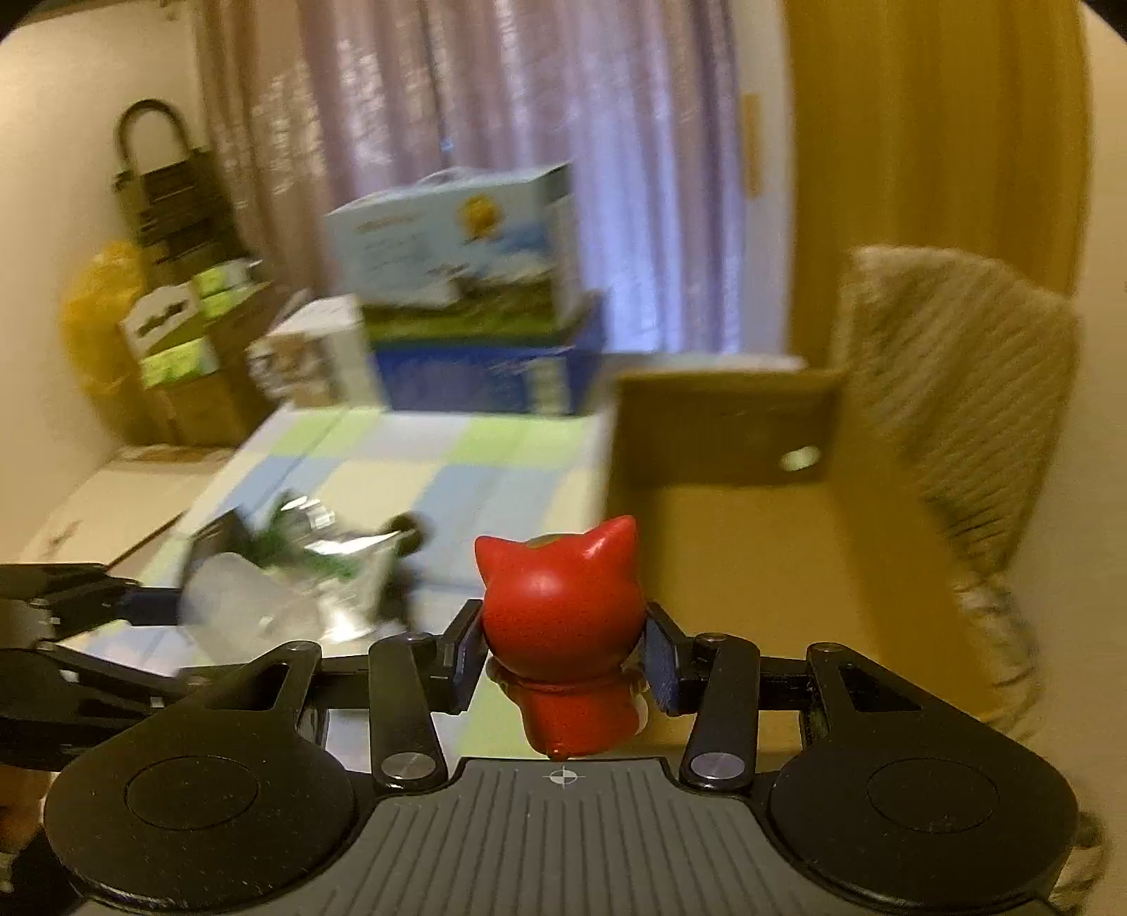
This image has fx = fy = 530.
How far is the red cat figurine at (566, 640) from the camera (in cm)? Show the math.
Actual span ≈ 3.6 cm
Opposite edges: (490, 649), (641, 633)
Apparent span = sqrt((641 - 490)^2 + (649 - 633)^2) = 152 px
Distance = focal length * actual span / apparent span = 530 * 3.6 / 152 = 12.6 cm
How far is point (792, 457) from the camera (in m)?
0.48
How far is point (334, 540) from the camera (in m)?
0.45
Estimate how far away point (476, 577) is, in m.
0.46
